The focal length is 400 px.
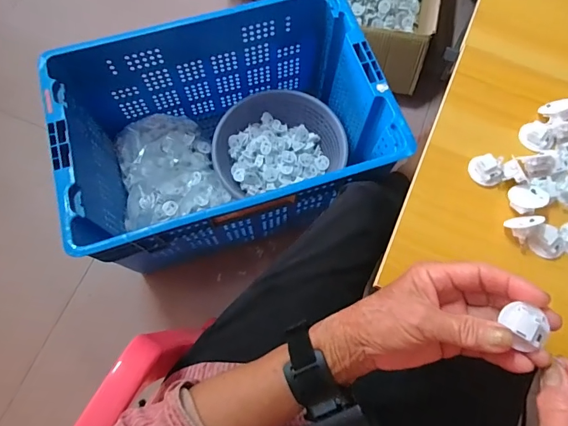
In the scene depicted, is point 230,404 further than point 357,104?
No

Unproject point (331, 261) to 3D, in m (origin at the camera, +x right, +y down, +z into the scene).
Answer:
(0.060, 0.062, 0.517)

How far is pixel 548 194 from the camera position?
37.5cm

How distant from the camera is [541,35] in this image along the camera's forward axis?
0.477 m

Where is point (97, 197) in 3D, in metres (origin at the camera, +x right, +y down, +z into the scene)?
(-0.336, -0.028, 0.728)

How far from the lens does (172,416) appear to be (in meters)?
0.340

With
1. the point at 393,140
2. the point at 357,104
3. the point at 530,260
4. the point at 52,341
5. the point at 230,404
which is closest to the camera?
the point at 230,404

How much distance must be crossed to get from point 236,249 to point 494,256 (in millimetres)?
642

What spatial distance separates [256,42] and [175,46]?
0.555ft

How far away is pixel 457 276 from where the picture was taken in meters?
0.311

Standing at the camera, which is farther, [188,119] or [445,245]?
[188,119]

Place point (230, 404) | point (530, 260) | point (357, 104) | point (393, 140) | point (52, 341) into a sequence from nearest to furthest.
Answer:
1. point (230, 404)
2. point (530, 260)
3. point (393, 140)
4. point (357, 104)
5. point (52, 341)

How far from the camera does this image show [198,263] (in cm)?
92.8

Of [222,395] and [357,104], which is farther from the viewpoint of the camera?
[357,104]

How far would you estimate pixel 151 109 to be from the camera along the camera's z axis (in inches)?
36.95

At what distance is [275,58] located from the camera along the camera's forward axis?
0.907 m

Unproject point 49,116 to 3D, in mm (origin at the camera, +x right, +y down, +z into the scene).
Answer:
(-390, -162, 670)

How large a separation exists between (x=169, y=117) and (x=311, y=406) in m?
0.803

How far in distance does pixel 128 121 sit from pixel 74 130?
0.744 feet

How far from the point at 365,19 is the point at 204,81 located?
1.673 feet

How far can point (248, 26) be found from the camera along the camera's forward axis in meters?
0.798

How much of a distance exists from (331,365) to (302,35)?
744 mm

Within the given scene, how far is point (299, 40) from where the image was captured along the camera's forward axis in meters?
0.879
